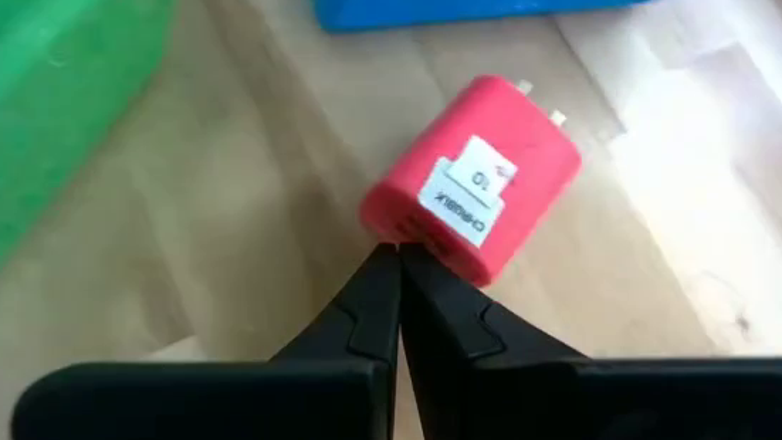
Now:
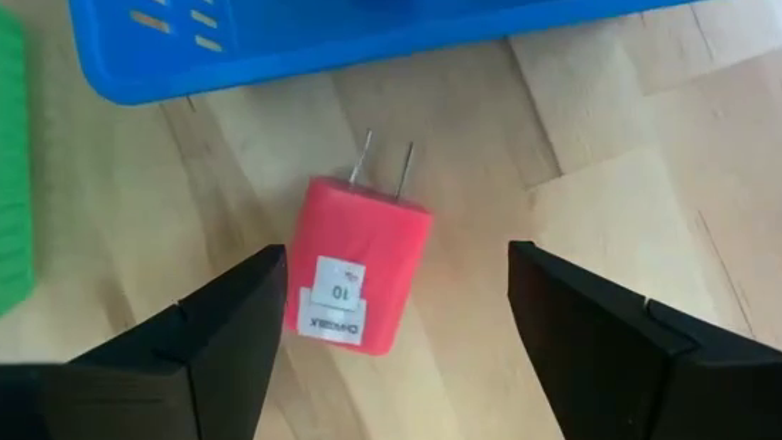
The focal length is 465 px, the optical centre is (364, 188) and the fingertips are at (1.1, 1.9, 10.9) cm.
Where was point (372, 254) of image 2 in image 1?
[527, 161]
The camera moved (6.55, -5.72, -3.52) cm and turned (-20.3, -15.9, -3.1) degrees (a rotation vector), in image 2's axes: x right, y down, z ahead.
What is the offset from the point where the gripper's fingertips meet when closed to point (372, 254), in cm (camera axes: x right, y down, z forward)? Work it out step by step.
In image 1: (527, 161)
Lens distortion: small
Corrected for the turn = (527, 161) rotated by (20.3, 15.9, 3.1) degrees = (726, -21)
Shift in x = 726 - 372 = 354 px
Pixels from centre = 726 - 364 = 362 px
Depth = (focal length * move right - pixels from centre * move ahead) / shift = (465 * 6.55 - 362 * (-3.52)) / 354 = (3045.75 - (-1274.24)) / 354 = 4319.99 / 354 = 12.2 cm
Right of the camera = (x - centre x) * depth / focal length = (372 - 364) * 12.2 / 465 = 0.2 cm
Down from the camera = (y - centre y) * depth / focal length = (254 - 188) * 12.2 / 465 = 1.7 cm
Offset = (right, down, depth) - fingertips = (0.2, 1.7, 12.2) - (1.1, 1.9, 10.9) = (-0.9, -0.2, 1.3) cm
If I closed now, would that point be between the fingertips? maybe
